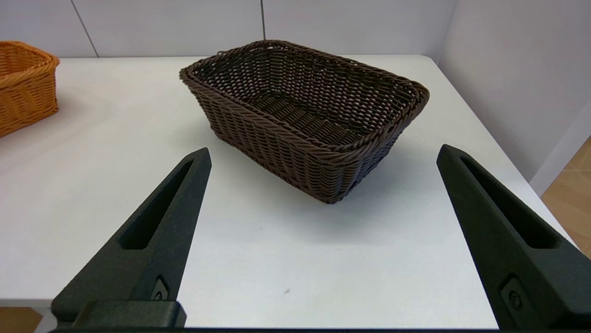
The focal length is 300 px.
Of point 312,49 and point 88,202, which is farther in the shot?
point 312,49

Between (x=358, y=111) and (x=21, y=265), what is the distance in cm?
48.5

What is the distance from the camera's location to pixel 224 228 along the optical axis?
37.3cm

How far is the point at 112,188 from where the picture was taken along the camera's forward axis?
16.87 inches

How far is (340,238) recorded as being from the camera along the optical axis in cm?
35.9

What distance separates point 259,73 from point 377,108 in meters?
0.23

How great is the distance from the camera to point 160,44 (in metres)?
0.75

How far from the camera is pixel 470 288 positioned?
30.8cm

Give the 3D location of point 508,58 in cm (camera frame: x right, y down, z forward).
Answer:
(36.1, -18.7, 50.3)

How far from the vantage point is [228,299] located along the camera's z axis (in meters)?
0.31

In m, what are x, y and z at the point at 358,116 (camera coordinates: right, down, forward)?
(0.102, -0.085, 0.489)

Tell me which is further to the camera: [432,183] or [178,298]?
[432,183]

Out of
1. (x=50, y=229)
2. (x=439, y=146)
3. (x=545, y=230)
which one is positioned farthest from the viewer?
(x=439, y=146)

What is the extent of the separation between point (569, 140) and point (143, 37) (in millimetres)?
865

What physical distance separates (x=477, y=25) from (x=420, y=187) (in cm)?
40.4

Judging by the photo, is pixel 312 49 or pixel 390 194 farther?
pixel 312 49

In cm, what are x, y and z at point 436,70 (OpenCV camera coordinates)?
(33.0, -23.1, 70.0)

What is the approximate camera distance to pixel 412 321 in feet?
0.94

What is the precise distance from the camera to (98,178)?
1.463ft

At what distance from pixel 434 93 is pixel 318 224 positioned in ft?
1.38

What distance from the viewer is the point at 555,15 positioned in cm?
41.3

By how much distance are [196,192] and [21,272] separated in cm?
36.6

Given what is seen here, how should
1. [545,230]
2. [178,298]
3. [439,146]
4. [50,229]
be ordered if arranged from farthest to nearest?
1. [439,146]
2. [50,229]
3. [178,298]
4. [545,230]
